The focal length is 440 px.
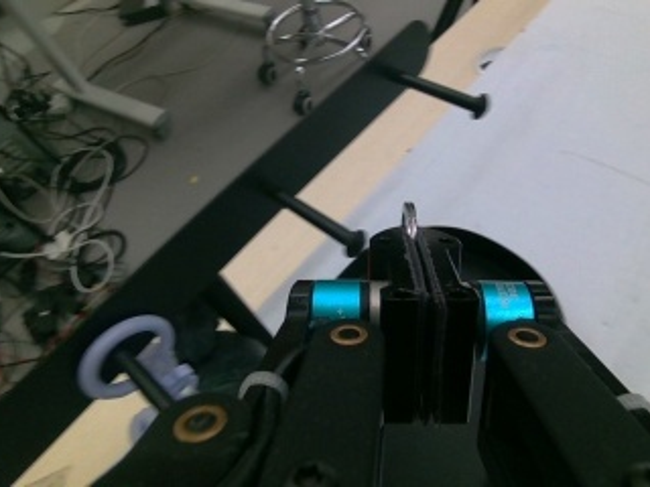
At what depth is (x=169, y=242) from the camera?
129 mm

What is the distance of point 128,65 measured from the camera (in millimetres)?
1756

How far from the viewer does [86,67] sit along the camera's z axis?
1800mm

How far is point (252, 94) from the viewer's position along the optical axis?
1529mm

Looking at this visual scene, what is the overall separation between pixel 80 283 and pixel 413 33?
1245 millimetres

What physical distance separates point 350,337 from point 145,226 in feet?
4.381

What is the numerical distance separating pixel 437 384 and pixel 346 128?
0.105 meters

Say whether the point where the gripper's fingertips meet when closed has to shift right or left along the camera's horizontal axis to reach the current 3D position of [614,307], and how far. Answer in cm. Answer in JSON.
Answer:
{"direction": "right", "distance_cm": 17.4}

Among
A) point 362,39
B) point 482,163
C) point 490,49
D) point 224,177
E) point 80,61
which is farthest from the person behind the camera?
point 80,61

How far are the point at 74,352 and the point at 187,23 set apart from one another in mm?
2016

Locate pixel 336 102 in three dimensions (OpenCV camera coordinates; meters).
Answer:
(0.004, -0.048, 0.151)

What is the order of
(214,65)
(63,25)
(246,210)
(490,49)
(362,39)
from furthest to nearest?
1. (63,25)
2. (214,65)
3. (362,39)
4. (490,49)
5. (246,210)

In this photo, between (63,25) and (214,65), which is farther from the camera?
(63,25)

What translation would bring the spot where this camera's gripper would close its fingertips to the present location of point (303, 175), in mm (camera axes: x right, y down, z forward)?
(-28, -30, 45)

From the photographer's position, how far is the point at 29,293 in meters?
1.207

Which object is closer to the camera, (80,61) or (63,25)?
(80,61)

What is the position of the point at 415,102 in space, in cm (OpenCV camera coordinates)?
(9.0, -14.0, 42.9)

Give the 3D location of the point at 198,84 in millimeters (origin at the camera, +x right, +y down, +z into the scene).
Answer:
(-448, -569, 1610)

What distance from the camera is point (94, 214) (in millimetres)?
1333

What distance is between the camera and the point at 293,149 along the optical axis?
147 mm

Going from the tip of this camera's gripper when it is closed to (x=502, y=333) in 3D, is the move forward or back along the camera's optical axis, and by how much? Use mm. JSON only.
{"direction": "back", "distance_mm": 41}

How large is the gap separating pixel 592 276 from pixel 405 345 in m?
0.273

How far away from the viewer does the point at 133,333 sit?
0.129 meters

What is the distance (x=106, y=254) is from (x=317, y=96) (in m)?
0.791

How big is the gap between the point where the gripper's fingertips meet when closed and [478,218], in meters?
0.248

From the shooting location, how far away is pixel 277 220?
0.394 meters
